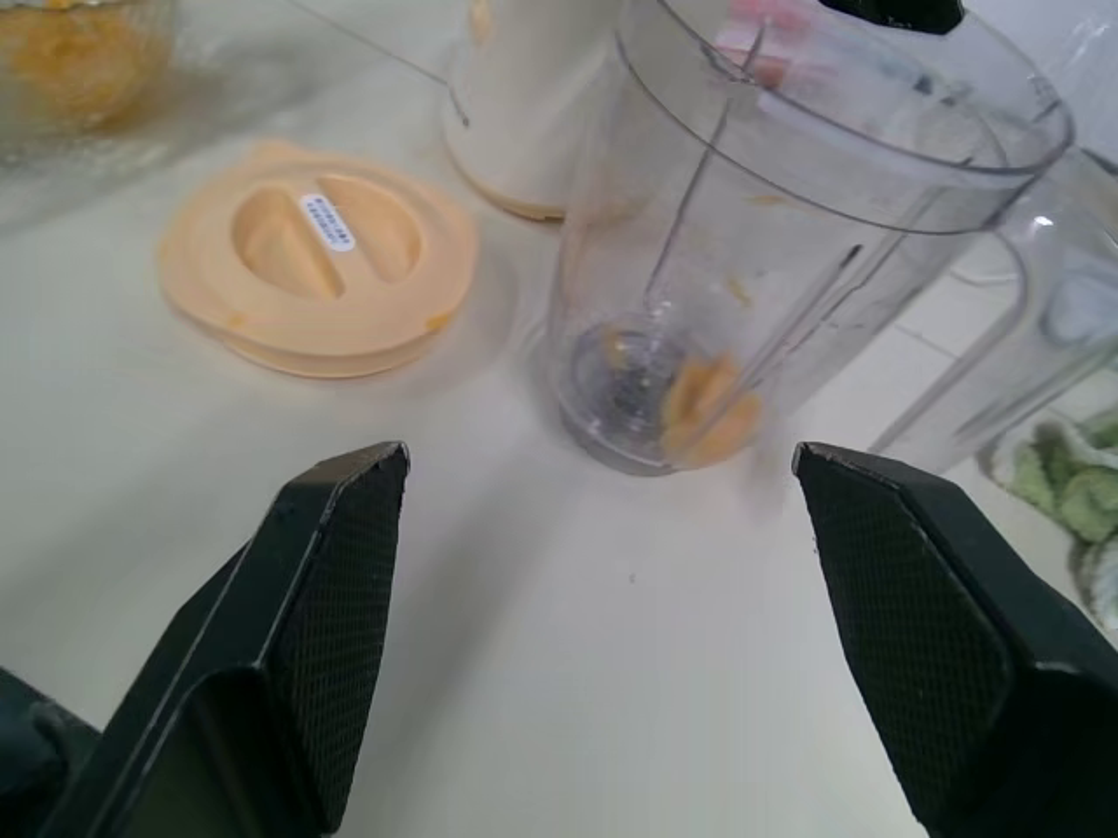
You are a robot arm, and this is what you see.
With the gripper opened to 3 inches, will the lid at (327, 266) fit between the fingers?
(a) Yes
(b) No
b
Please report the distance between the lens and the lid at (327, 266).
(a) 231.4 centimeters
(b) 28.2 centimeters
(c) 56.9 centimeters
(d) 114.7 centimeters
b
